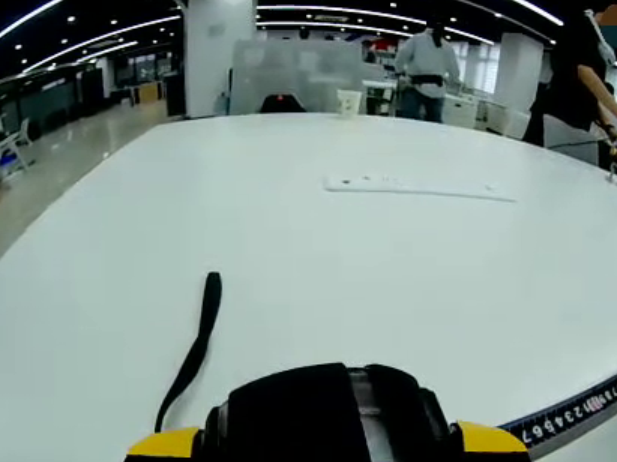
Prompt: Is the spot at pixel (593,285) nearer than 20 in to the camera or not? Write 1 for yes and 0 for no.
Response: 1

Prompt: Which one is less deep in the scene, the spot at pixel (98,146) or the spot at pixel (518,291)?
Response: the spot at pixel (518,291)

Prompt: Measure the spot at pixel (98,146) to the spot at pixel (518,291), straight line. I need it in inches. A rough figure will do.
Response: about 177 in

